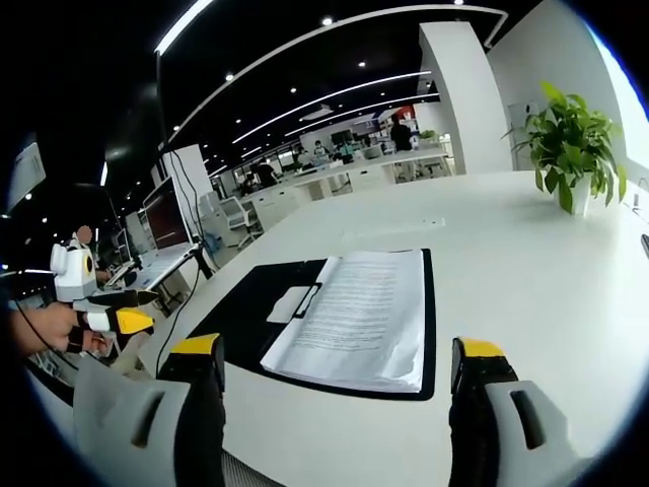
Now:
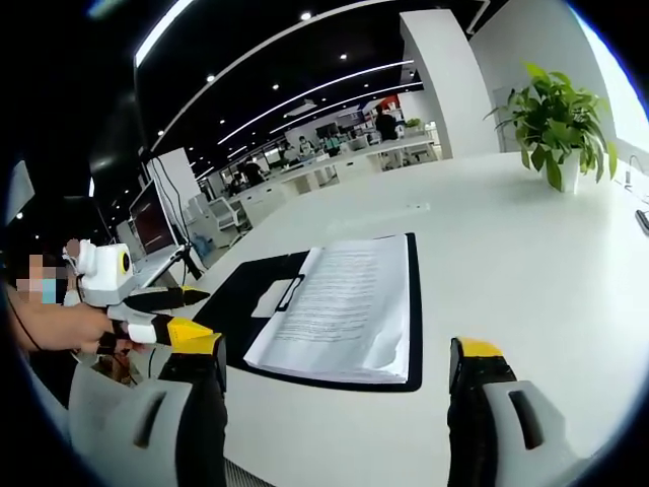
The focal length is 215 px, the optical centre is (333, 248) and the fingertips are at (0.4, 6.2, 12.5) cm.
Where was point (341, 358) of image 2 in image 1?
[359, 367]
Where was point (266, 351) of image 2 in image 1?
[283, 357]
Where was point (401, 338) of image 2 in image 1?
[417, 350]
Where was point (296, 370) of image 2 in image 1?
[314, 377]
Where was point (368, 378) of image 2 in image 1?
[385, 387]
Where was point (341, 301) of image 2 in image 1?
[359, 312]
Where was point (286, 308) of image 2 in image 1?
[303, 316]
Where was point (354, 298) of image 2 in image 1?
[372, 310]
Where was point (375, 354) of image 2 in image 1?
[394, 365]
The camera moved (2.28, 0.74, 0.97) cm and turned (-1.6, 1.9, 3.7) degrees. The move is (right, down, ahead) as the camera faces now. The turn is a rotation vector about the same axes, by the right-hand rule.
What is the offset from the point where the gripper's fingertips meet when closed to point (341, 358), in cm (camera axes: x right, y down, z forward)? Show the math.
Match in image 1: (359, 367)
Lens distortion: too large to triangulate
Estimated depth ~ 21.3 cm
Right of the camera ~ 0.9 cm
Down from the camera ~ 12.1 cm
From the fingertips = (right, down, depth) - fingertips = (0.9, 12.1, 21.3) - (0.4, 6.2, 12.5) = (0.5, 5.9, 8.8) cm
Would closing now pinch that exact spot? no
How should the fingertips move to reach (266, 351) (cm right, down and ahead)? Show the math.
Match in image 1: (283, 357)
Lens distortion: too large to triangulate
Estimated depth ~ 26.0 cm
Right of the camera ~ -9.2 cm
Down from the camera ~ 14.2 cm
From the fingertips = (right, down, depth) - fingertips = (-9.2, 14.2, 26.0) - (0.4, 6.2, 12.5) = (-9.6, 8.0, 13.5) cm
Would closing now pinch that exact spot? no
